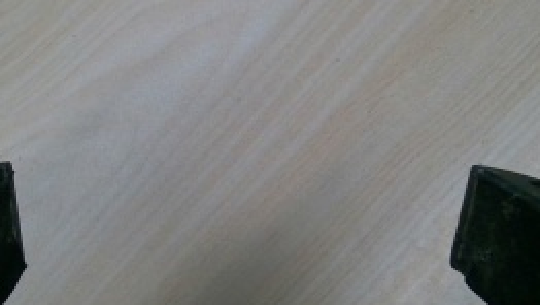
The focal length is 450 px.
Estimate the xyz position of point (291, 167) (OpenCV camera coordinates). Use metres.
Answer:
(0.007, 0.006, 0.159)

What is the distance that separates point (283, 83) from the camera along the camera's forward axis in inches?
6.55

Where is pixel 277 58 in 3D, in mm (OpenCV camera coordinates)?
(2, -34, 169)

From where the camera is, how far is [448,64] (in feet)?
0.570

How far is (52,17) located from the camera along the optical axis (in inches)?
6.51

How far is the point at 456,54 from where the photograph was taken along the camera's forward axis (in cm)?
17.5

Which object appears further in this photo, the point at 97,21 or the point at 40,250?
the point at 97,21

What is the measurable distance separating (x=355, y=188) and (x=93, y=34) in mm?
112

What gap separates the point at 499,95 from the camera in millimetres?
172

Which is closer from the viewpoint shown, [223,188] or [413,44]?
[223,188]

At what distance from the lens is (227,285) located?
14.6 cm

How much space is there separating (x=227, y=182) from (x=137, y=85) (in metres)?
0.049

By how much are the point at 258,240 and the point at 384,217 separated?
4.3 centimetres

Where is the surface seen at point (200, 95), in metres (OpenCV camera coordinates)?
(-0.025, -0.021, 0.162)

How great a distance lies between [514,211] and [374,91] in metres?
0.090

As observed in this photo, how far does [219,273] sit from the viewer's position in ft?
0.483

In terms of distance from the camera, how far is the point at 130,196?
0.151m

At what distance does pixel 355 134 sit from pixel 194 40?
68 mm

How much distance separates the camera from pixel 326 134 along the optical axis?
0.534 ft

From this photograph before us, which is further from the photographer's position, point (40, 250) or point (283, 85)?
point (283, 85)
